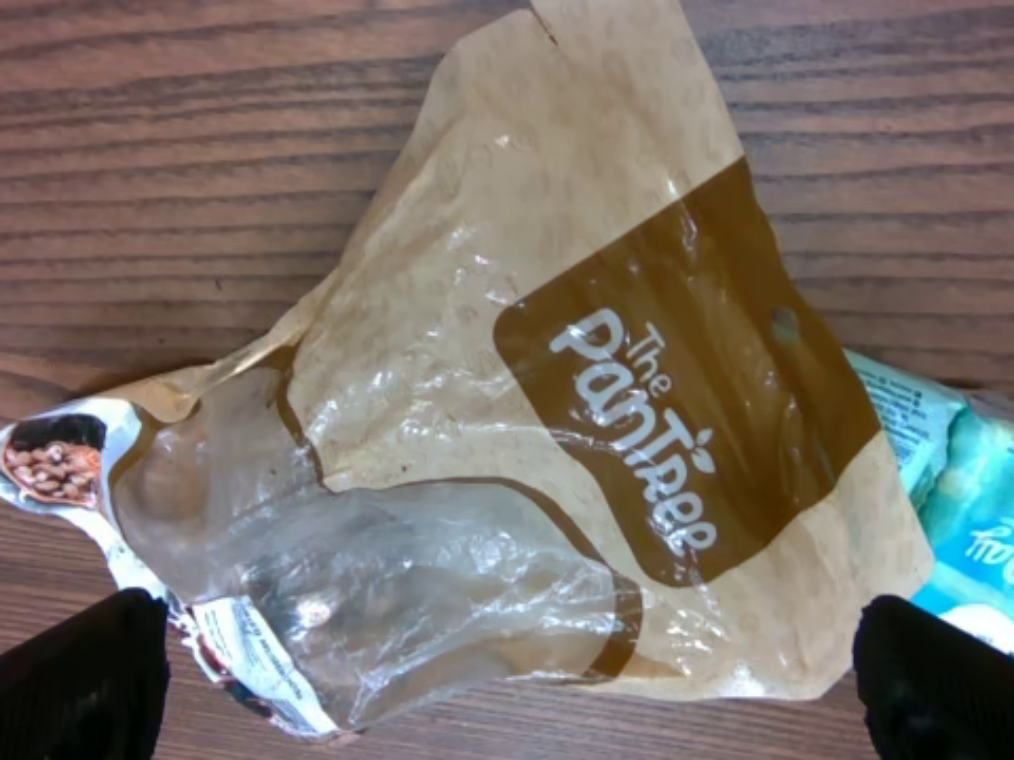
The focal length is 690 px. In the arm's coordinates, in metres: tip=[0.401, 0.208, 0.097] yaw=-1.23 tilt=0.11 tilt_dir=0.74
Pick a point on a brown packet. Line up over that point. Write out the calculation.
Brown packet: pixel (531, 467)
Going straight down, the gripper lands at: (538, 476)
Offset right in the picture ≈ -0.001 m
Offset up in the picture ≈ 0.001 m
Picture right, in the arm's axes = (cos(yaw), sin(yaw)) = (cos(-1.23), sin(-1.23)) = (0.334, -0.942)
Picture up, in the arm's axes = (-sin(yaw), cos(yaw)) = (0.942, 0.334)
Move = offset right · picture right + offset up · picture up = -0.001 · (0.334, -0.942) + 0.001 · (0.942, 0.334) = (0.001, 0.001) m
Goal = tip + move = (0.401, 0.208) + (0.001, 0.001) = (0.402, 0.209) m
Length of the move = √(0.001² + 0.001²) = 0.001 m
Lined up already (within 0.02 m)? 0.001 < 0.02, so yes
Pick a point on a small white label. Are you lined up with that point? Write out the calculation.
Small white label: pixel (241, 642)
Going straight down, the gripper lands at: (538, 476)
Offset right in the picture ≈ -0.082 m
Offset up in the picture ≈ -0.066 m
Picture right, in the arm's axes = (cos(yaw), sin(yaw)) = (cos(-1.23), sin(-1.23)) = (0.334, -0.942)
Picture up, in the arm's axes = (-sin(yaw), cos(yaw)) = (0.942, 0.334)
Move = offset right · picture right + offset up · picture up = -0.082 · (0.334, -0.942) + (-0.066) · (0.942, 0.334) = (-0.090, 0.055) m
Goal = tip + move = (0.401, 0.208) + (-0.090, 0.055) = (0.311, 0.263) m
Length of the move = √((-0.090)² + 0.055²) = 0.105 m
Lined up (within 0.02 m)? 0.105 ≥ 0.02, so no
